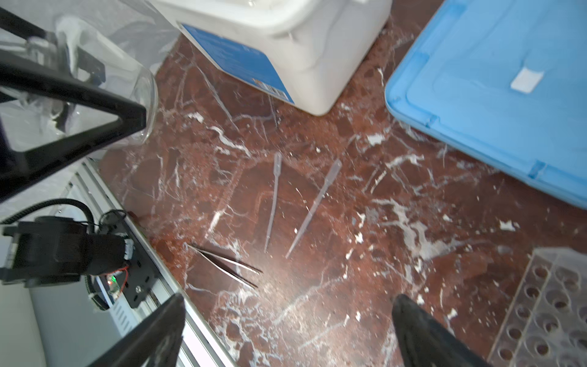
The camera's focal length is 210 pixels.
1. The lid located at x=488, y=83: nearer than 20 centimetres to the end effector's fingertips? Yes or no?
No.
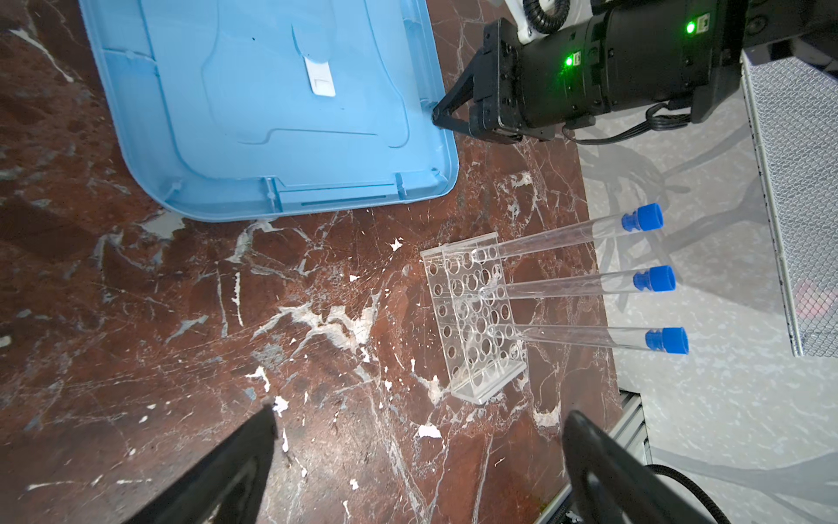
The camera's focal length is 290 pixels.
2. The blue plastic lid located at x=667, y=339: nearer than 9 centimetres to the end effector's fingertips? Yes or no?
No.
